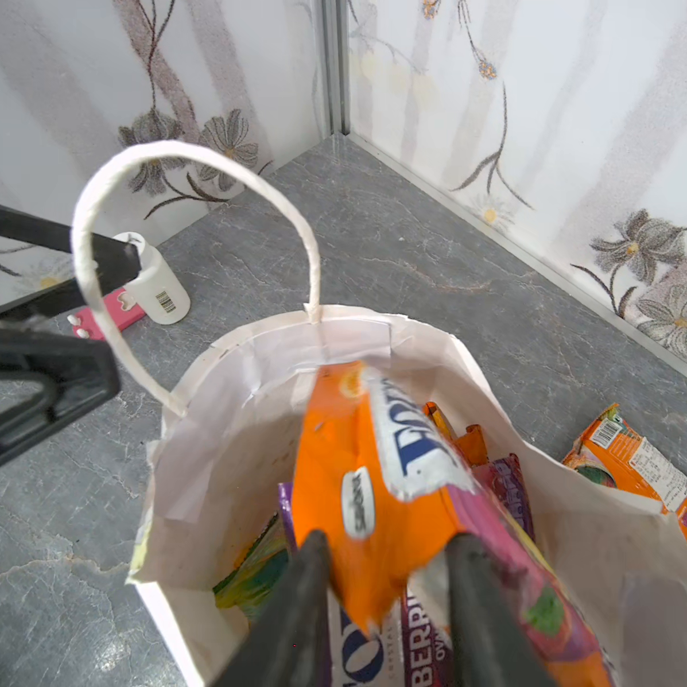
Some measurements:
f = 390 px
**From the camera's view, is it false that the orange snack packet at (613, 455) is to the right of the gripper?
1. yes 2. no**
2

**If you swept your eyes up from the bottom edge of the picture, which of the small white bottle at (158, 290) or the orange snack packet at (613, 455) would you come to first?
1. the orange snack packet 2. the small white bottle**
1

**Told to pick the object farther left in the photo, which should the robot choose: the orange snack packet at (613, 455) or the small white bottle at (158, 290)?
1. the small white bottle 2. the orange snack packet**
1

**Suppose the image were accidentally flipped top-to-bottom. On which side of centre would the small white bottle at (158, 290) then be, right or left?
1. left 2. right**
1

